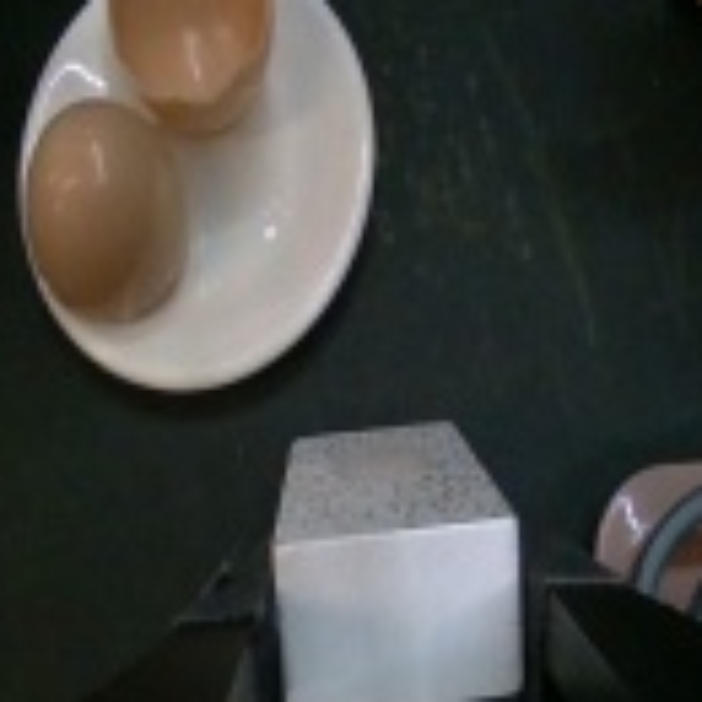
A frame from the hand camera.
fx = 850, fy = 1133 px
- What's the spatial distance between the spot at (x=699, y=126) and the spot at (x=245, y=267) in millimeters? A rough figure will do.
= 122
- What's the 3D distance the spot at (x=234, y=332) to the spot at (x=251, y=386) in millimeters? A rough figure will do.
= 12
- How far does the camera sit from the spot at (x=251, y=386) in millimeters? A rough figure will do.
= 218
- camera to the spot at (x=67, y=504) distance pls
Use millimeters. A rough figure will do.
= 214
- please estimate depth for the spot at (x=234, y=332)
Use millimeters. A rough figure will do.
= 213
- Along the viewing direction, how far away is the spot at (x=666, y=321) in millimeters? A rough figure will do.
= 214
